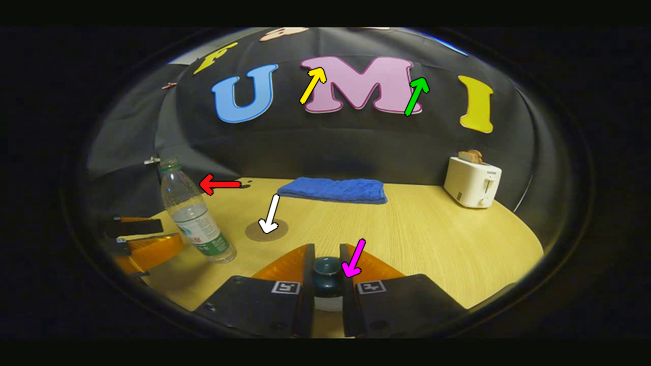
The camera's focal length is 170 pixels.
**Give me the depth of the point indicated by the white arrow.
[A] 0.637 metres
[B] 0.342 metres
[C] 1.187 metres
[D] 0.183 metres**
B

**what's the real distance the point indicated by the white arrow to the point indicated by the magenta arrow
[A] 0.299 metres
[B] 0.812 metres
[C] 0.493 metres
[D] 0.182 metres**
A

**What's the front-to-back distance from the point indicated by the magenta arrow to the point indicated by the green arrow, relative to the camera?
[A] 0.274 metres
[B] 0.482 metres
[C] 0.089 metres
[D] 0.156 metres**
A

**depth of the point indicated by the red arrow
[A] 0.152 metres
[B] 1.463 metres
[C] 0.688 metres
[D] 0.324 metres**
C

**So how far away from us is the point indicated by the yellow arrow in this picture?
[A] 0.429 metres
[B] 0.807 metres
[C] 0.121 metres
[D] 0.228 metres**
A

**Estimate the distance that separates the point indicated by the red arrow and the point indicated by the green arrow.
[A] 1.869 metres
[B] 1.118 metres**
B

